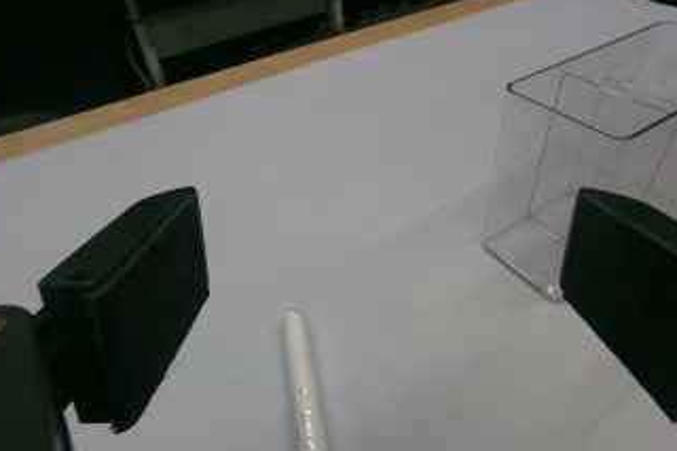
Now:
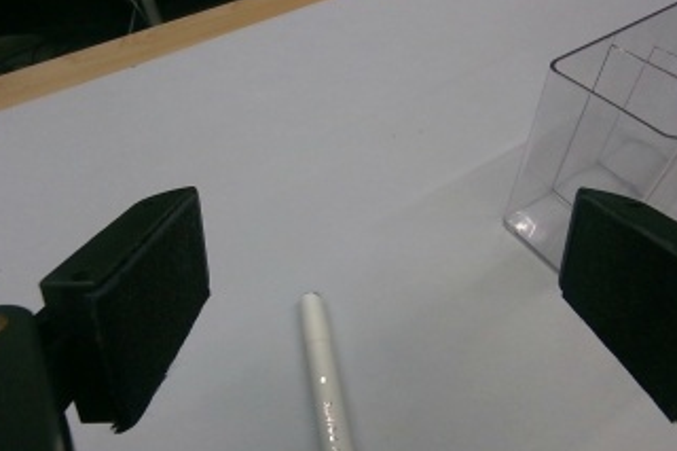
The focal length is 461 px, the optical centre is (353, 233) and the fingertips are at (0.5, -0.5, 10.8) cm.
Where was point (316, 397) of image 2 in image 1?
[296, 408]
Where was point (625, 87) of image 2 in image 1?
[585, 111]
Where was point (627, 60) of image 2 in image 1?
[583, 86]
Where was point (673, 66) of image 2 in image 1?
[630, 93]
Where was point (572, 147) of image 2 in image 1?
[541, 171]
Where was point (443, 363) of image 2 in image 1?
[423, 375]
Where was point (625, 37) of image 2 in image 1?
[576, 66]
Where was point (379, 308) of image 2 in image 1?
[361, 325]
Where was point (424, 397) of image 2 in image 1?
[404, 407]
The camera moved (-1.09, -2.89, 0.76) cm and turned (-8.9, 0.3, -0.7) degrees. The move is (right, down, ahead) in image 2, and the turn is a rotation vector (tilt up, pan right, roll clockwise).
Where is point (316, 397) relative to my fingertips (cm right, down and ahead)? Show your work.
In image 1: (296, 408)
Lens distortion: small
Without the rotation = (296, 408) rotated by (8.9, -0.3, 0.7) degrees = (295, 329)
Disparity in y = 329 - 397 = -68 px
Pixels from centre = 329 - 233 = 96 px
Depth = (focal length * move down - pixels from centre * move ahead) / disparity = (461 * (-2.89) - 96 * 0.76) / (-68) = (-1332.29 - 72.96) / (-68) = -1405.25 / (-68) = 20.7 cm
Right of the camera = (x - centre x) * depth / focal length = (316 - 353) * 20.7 / 461 = -1.7 cm
Down from the camera = (y - centre y) * depth / focal length = (397 - 233) * 20.7 / 461 = 7.4 cm
Offset = (right, down, depth) - fingertips = (-1.7, 7.4, 20.7) - (0.5, -0.5, 10.8) = (-2.2, 7.9, 9.9) cm
If I closed now, would that point be between the fingertips? no
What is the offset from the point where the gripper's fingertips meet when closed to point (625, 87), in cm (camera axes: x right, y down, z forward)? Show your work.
In image 1: (585, 111)
Lens distortion: small
Without the rotation = (585, 111) rotated by (8.9, -0.3, 0.7) degrees = (597, 34)
Disparity in y = 34 - 87 = -53 px
Pixels from centre = 34 - 233 = -199 px
Depth = (focal length * move down - pixels from centre * move ahead) / disparity = (461 * (-2.89) - (-199) * 0.76) / (-53) = (-1332.29 - (-151.24)) / (-53) = -1181.05 / (-53) = 22.3 cm
Right of the camera = (x - centre x) * depth / focal length = (625 - 353) * 22.3 / 461 = 13.2 cm
Down from the camera = (y - centre y) * depth / focal length = (87 - 233) * 22.3 / 461 = -7.1 cm
Offset = (right, down, depth) - fingertips = (13.2, -7.1, 22.3) - (0.5, -0.5, 10.8) = (12.7, -6.6, 11.5) cm
If I closed now, would that point be between the fingertips? no
